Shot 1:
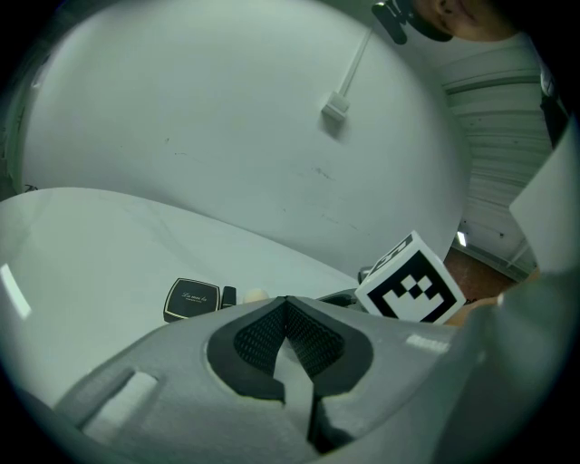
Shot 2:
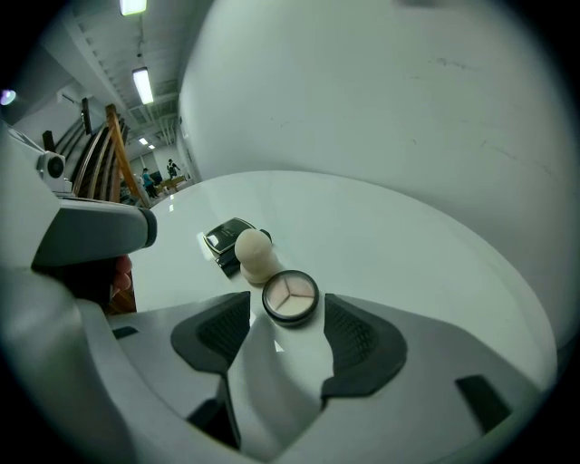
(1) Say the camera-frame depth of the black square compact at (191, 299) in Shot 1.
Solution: 0.143 meters
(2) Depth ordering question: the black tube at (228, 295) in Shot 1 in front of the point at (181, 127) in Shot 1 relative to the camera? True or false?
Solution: true
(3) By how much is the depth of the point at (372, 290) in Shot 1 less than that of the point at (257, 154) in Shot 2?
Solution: 0.595 meters
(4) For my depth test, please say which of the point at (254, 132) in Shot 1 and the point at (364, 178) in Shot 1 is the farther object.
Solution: the point at (364, 178) in Shot 1
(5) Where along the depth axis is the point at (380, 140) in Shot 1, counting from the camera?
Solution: 0.511 meters
